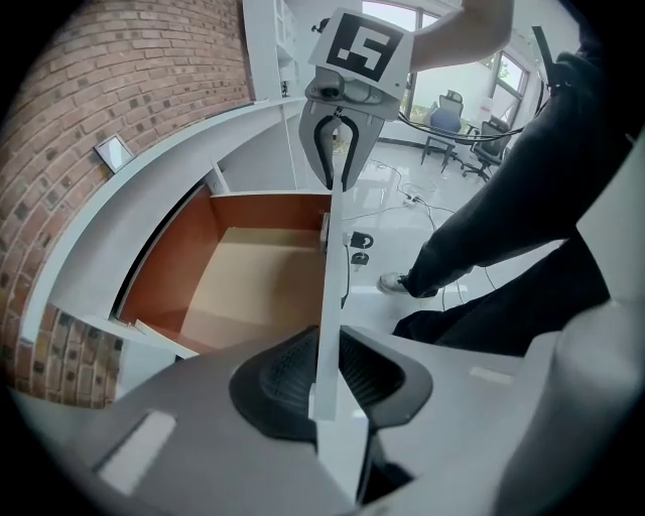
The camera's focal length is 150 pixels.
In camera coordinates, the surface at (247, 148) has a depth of 60.6 cm.
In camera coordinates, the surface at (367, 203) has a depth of 114.7 cm.
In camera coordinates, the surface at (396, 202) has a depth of 114.9 cm.
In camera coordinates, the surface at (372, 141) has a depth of 14.7 cm.
